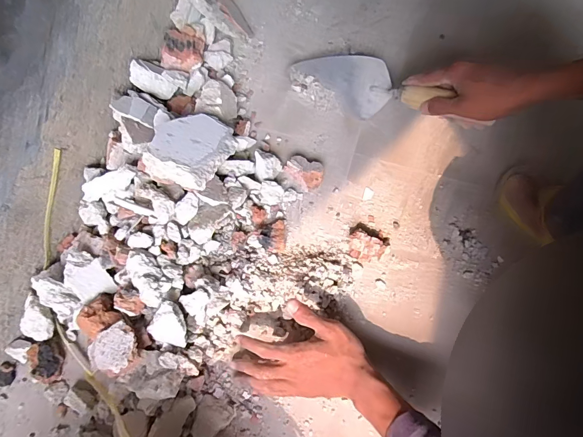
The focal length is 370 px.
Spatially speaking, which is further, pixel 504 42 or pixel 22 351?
pixel 504 42

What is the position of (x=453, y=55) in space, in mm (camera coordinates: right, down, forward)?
(269, -270, 607)

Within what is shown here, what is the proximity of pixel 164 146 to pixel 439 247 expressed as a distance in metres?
0.374

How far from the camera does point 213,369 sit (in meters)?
0.455

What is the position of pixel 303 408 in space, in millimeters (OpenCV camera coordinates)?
(14, 229, 442)

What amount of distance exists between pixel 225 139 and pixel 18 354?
0.375m

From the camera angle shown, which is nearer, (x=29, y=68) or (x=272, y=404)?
(x=29, y=68)

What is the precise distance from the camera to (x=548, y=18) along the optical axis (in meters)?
0.645

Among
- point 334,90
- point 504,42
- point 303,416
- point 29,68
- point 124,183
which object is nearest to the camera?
point 29,68

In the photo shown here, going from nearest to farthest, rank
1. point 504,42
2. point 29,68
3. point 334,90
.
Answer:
1. point 29,68
2. point 334,90
3. point 504,42

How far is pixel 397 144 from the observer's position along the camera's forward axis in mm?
548

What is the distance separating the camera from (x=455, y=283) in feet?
1.575

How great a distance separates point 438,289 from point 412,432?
0.193 m

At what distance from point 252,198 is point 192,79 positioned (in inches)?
8.18

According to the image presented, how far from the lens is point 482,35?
2.040 ft

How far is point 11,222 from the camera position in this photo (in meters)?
0.417

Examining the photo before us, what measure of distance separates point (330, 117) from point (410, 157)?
0.440 ft

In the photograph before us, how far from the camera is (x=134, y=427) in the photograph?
16.88 inches

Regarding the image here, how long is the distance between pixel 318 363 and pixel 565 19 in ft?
2.363

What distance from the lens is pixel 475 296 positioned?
0.472 meters

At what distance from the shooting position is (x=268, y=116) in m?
0.568

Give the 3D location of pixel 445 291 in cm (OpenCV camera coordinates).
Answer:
(20.0, 9.6, 47.8)

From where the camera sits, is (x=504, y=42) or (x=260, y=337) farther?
(x=504, y=42)
